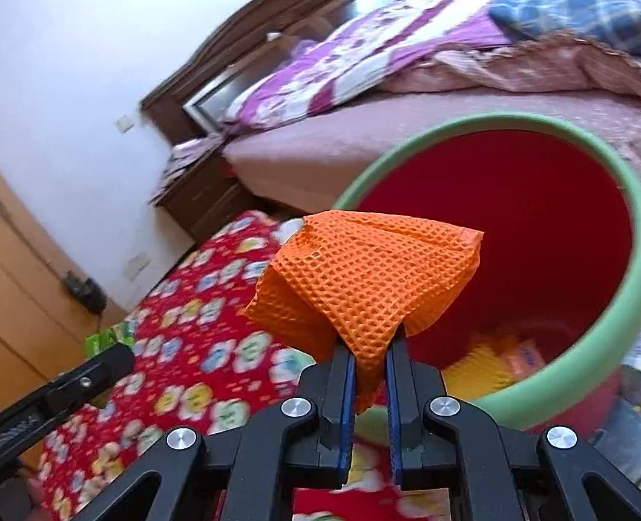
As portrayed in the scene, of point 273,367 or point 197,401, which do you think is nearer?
point 273,367

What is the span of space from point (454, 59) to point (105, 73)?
2.016m

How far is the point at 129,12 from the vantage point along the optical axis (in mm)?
1662

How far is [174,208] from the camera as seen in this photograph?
179.8 cm

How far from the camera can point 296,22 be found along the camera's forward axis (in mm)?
2101

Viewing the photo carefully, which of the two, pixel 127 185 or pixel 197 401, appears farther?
pixel 127 185

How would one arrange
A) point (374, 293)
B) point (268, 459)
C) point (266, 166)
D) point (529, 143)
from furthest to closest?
point (266, 166) → point (529, 143) → point (374, 293) → point (268, 459)

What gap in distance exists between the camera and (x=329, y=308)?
0.348 ft

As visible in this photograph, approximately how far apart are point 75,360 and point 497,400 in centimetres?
147.2

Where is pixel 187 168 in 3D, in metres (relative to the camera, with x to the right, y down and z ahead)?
(-0.698, -0.461, 1.811)

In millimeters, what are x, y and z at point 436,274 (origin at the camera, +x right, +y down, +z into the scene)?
(37, 5, 117)

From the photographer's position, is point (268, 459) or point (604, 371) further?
point (604, 371)

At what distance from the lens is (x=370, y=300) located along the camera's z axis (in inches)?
4.26

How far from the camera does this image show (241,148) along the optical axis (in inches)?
64.70

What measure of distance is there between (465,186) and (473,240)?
0.192 m

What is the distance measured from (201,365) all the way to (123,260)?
202.1cm

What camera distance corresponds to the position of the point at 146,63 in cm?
181.4

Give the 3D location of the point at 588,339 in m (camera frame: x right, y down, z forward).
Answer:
(0.102, 0.033, 0.115)

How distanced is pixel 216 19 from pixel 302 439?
2481mm

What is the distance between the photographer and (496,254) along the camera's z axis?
324 mm

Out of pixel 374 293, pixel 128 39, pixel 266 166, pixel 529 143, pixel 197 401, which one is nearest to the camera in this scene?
pixel 374 293

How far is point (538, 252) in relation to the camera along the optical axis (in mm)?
298

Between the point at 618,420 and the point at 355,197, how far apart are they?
13.13 inches
